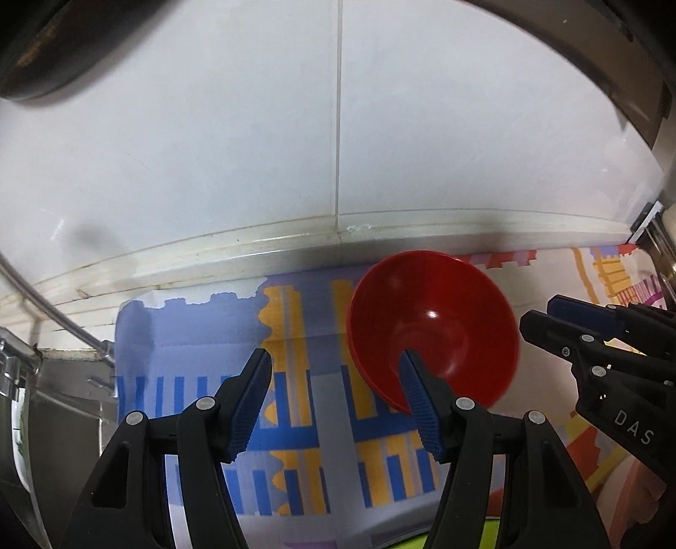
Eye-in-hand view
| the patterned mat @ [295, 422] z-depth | 17.3 centimeters |
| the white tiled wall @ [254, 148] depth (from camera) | 14.2 centimeters |
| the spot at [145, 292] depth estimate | 20.7 centimeters |
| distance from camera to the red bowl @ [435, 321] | 19.8 centimeters |
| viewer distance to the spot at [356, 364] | 13.6 centimeters |
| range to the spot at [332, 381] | 19.0 centimeters |
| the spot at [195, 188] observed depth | 15.6 centimeters |
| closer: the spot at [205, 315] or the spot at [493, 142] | the spot at [493, 142] |
